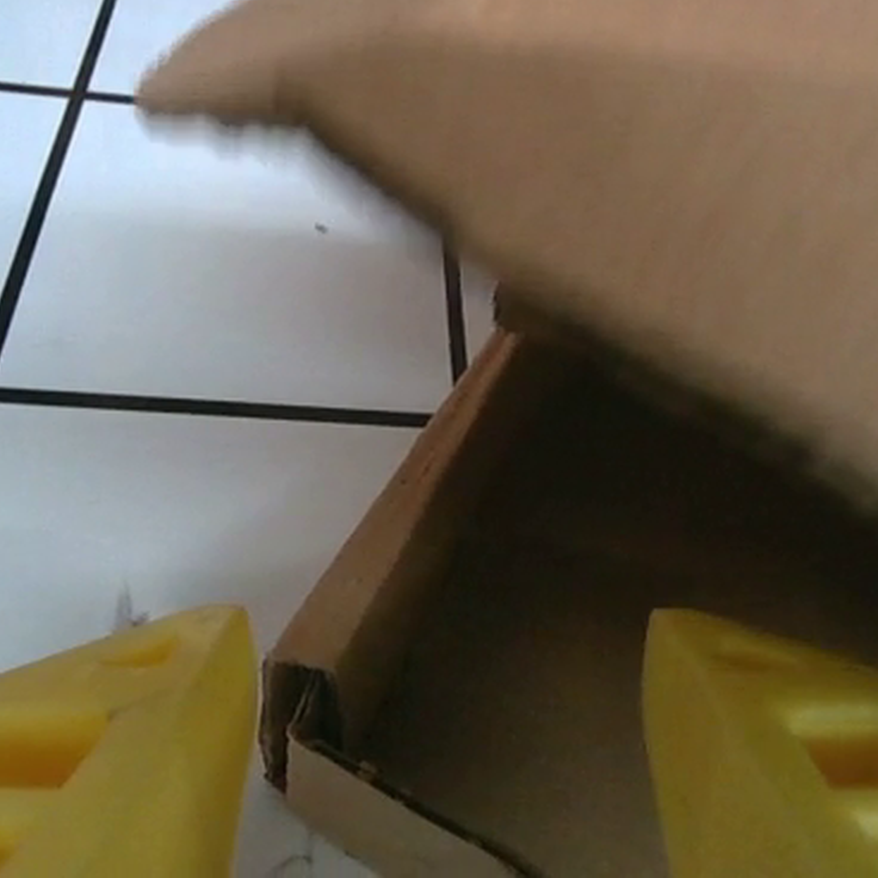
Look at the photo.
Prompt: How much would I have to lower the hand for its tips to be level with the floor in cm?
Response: around 7.3 centimetres

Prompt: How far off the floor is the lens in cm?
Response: around 16.5 centimetres

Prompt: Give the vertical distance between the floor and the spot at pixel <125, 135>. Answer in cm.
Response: around 0.0 centimetres

